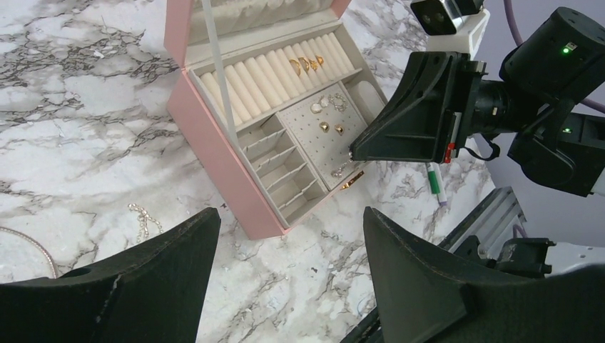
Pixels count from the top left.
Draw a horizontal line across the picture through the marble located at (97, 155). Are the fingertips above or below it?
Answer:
Below.
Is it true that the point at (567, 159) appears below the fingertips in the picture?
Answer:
No.
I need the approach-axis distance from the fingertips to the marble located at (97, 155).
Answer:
Approximately 11.6 centimetres.
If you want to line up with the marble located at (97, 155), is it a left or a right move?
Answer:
Left.
